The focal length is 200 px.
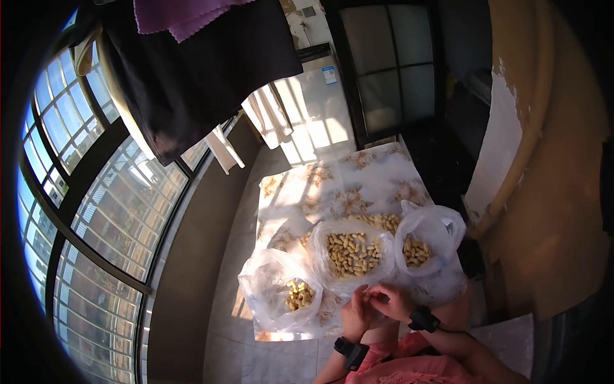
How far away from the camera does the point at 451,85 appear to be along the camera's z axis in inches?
51.20

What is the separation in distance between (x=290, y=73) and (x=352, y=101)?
2.690 ft

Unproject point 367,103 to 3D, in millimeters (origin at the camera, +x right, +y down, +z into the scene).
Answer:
(340, -582, 1228)

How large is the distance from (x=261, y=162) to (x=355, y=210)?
1523 mm

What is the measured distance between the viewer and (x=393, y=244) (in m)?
0.434

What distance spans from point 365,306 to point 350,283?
6.9 cm

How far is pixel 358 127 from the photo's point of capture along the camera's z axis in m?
1.334

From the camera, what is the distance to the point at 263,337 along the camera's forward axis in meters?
0.412

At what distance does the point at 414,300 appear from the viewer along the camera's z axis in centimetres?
37.1

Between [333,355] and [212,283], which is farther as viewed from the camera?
[212,283]

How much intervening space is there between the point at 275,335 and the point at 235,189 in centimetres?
137.2

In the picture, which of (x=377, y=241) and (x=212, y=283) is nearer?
(x=377, y=241)

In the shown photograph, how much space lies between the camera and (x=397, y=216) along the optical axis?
0.533 metres

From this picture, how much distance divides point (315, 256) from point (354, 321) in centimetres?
19.5

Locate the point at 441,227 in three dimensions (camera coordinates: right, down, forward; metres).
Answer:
(0.357, 0.114, 0.476)

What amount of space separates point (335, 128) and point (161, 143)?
1088mm

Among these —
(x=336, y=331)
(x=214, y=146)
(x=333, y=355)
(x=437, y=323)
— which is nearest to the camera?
(x=437, y=323)

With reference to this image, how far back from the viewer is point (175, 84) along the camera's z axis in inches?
11.30

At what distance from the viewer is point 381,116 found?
1.276 meters

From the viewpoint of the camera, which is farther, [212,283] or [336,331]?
[212,283]

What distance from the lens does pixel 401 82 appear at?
1143 millimetres

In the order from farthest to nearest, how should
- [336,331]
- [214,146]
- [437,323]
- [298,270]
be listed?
[214,146] > [298,270] > [336,331] > [437,323]

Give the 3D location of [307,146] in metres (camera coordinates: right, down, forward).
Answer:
(-0.074, -0.293, 1.361)
